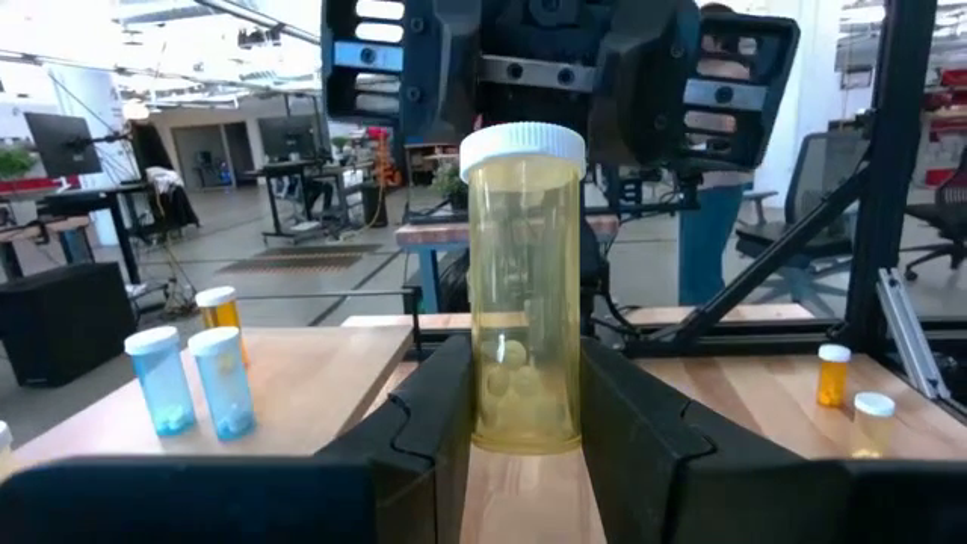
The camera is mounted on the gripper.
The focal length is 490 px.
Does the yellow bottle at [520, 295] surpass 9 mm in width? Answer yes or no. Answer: yes
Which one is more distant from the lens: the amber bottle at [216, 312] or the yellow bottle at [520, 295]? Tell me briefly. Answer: the amber bottle
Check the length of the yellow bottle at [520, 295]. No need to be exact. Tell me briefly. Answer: Roughly 62 mm.
